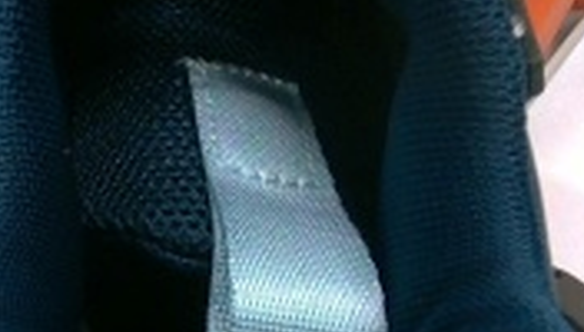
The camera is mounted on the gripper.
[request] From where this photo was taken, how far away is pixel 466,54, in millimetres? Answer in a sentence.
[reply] The range from the camera to pixel 466,54 is 84 mm.
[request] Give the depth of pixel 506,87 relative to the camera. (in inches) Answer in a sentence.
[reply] In camera coordinates, pixel 506,87 has a depth of 3.3 in.
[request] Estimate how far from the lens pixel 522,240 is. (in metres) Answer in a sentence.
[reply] From the viewpoint of this photo, pixel 522,240 is 0.080 m away.
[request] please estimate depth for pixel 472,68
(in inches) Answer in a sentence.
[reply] From the lens, pixel 472,68 is about 3.3 in away.
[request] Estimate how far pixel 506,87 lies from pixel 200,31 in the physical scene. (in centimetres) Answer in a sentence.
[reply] Measured in 3D, the distance from pixel 200,31 to pixel 506,87 is 3.9 cm.
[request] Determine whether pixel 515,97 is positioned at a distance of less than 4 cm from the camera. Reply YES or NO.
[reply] NO.
